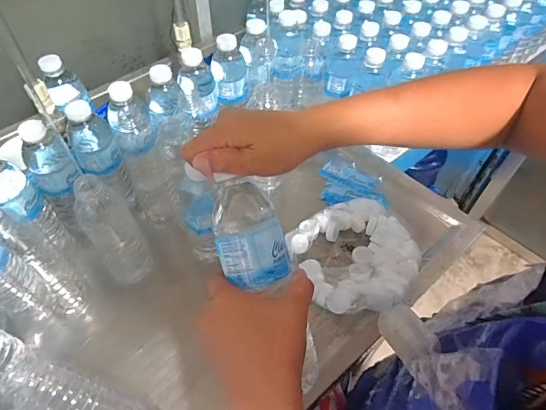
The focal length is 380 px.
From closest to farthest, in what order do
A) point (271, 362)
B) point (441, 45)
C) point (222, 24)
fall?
point (271, 362), point (441, 45), point (222, 24)

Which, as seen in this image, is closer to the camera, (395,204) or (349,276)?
(349,276)

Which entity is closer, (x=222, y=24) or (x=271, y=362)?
(x=271, y=362)

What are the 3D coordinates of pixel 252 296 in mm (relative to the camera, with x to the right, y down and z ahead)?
(-17, 74, 304)

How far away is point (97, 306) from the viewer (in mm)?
554

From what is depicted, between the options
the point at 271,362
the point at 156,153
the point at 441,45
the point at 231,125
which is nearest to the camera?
the point at 271,362

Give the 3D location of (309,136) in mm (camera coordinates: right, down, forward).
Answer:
(31, -59, 327)

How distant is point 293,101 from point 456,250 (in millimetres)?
380

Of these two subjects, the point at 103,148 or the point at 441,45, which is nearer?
the point at 103,148

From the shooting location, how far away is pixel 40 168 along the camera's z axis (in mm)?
495

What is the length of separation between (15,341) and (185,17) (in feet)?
2.130

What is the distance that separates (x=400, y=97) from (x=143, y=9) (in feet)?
2.080

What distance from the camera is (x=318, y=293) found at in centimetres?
52.7

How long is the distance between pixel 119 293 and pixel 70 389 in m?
0.154

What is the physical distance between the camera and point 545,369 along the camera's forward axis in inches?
9.03

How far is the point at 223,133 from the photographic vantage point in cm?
31.0

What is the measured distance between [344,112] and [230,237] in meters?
0.148

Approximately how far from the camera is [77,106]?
491 millimetres

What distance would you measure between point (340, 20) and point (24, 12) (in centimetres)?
63.4

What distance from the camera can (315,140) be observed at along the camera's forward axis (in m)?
0.331

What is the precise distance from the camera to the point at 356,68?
72.0 cm

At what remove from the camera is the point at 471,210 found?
1640 millimetres

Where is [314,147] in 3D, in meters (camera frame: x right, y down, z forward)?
(0.036, -0.051, 0.333)
